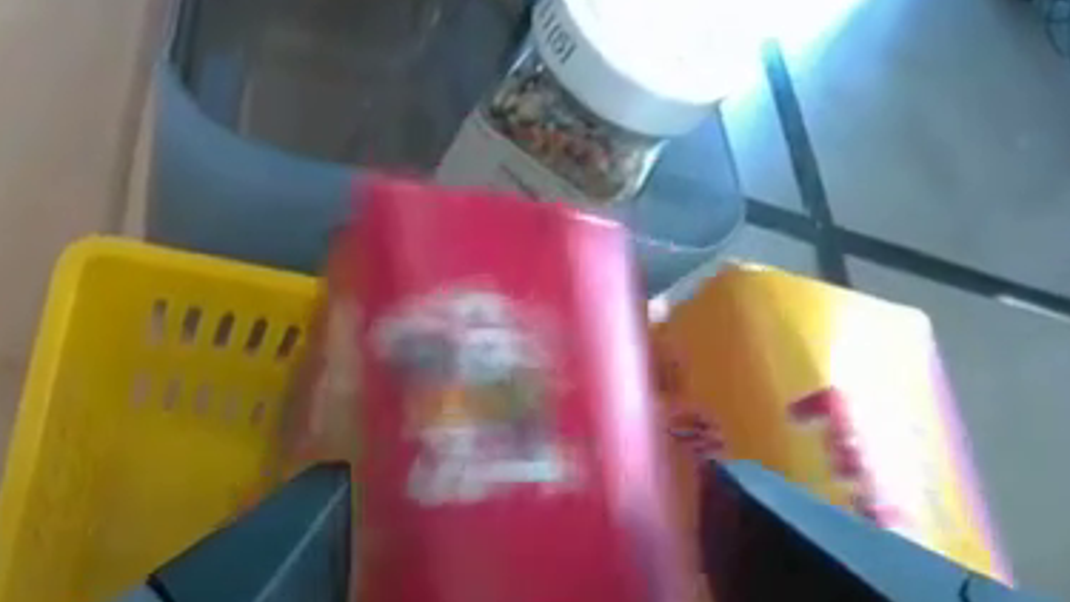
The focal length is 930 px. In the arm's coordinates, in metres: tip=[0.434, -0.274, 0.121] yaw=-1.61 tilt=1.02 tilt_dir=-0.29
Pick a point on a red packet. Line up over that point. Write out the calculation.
Red packet: pixel (495, 486)
Where the gripper would land: (549, 506)
Offset right in the image ≈ -0.008 m
Offset up in the image ≈ 0.000 m
Image right, in the arm's axes = (cos(yaw), sin(yaw)) = (cos(-1.61), sin(-1.61)) = (-0.039, -0.999)
Image up, in the arm's axes = (-sin(yaw), cos(yaw)) = (0.999, -0.039)
Move = offset right * image right + offset up * image up = -0.008 * (-0.039, -0.999) + 0.000 * (0.999, -0.039) = (0.000, 0.008) m
Goal = tip + move = (0.434, -0.274) + (0.000, 0.008) = (0.434, -0.266) m
Distance to move = sqrt(0.000^2 + 0.008^2) = 0.008 m
Lined up before moving (within 0.02 m)? 0.008 < 0.02, so yes
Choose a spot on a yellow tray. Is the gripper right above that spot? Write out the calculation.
Yellow tray: pixel (109, 426)
Where the gripper would land: (549, 506)
Offset right in the image ≈ -0.052 m
Offset up in the image ≈ 0.058 m
Image right, in the arm's axes = (cos(yaw), sin(yaw)) = (cos(-1.61), sin(-1.61)) = (-0.039, -0.999)
Image up, in the arm's axes = (-sin(yaw), cos(yaw)) = (0.999, -0.039)
Move = offset right * image right + offset up * image up = -0.052 * (-0.039, -0.999) + 0.058 * (0.999, -0.039) = (0.060, 0.050) m
Goal = tip + move = (0.434, -0.274) + (0.060, 0.050) = (0.494, -0.224) m
Distance to move = sqrt(0.060^2 + 0.050^2) = 0.078 m
Lined up (within 0.02 m)? 0.078 >= 0.02, so no
